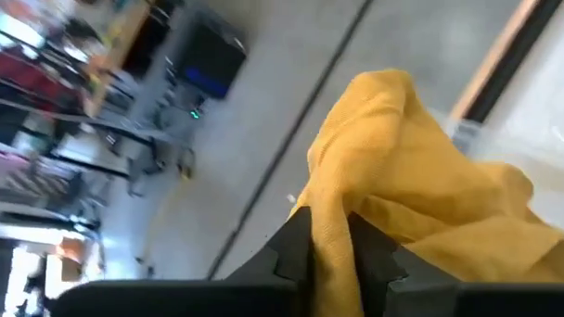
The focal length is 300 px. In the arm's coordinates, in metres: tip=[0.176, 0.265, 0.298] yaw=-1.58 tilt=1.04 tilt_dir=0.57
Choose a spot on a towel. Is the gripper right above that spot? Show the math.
Towel: at (392, 174)
Going straight down, the gripper lands at: (513, 282)
Offset right in the image ≈ 0.019 m, ignoring height (the point only appears left of the landing spot because of the viewpoint)
Offset up in the image ≈ 0.020 m
Image right, in the arm's axes = (cos(yaw), sin(yaw)) = (cos(-1.58), sin(-1.58)) = (-0.009, -1.000)
Image up, in the arm's axes = (-sin(yaw), cos(yaw)) = (1.000, -0.009)
Move = offset right × image right + offset up × image up = 0.019 × (-0.009, -1.000) + 0.020 × (1.000, -0.009) = (0.020, -0.019) m
Goal = tip + move = (0.176, 0.265) + (0.020, -0.019) = (0.196, 0.246) m
Length of the move = √(0.020² + (-0.019)²) = 0.028 m
Lined up (within 0.02 m)? 0.028 ≥ 0.02, so no
